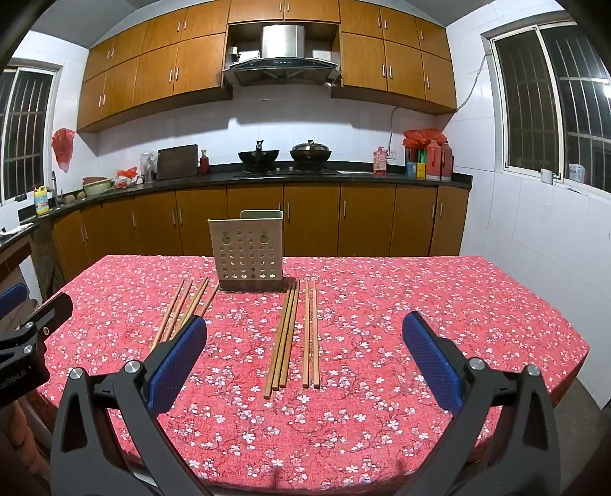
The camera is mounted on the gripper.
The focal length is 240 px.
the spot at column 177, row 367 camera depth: 7.3 cm
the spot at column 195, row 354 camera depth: 9.1 cm
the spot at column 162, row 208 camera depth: 145.8 cm
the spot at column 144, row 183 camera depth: 171.9 cm
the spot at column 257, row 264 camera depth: 43.0 cm
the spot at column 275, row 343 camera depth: 30.8 cm
